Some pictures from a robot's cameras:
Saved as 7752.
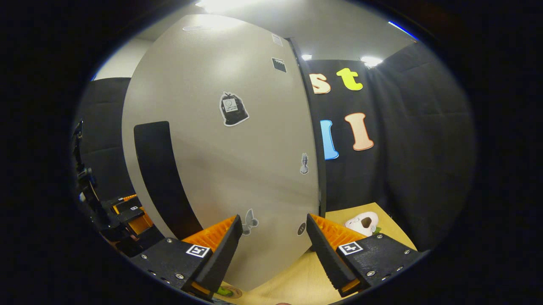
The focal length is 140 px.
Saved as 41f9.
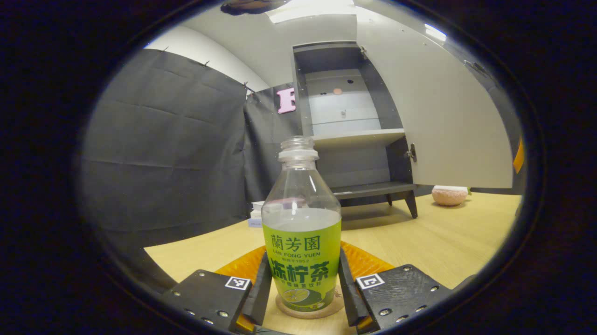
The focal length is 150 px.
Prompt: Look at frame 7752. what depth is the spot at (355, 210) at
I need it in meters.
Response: About 0.619 m.

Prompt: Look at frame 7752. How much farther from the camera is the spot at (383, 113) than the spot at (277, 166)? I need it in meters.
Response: About 0.467 m.

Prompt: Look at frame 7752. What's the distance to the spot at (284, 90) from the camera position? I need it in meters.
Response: About 0.260 m.

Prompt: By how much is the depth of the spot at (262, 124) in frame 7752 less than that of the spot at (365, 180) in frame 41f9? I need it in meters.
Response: 0.481 m.

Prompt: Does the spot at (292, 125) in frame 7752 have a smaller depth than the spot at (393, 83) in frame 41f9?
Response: Yes.

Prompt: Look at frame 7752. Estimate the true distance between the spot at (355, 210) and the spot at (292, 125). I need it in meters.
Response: About 0.713 m.

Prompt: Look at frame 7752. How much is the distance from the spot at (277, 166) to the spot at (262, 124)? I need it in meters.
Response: About 0.088 m.

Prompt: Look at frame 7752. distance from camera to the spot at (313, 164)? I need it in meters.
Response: About 0.335 m.

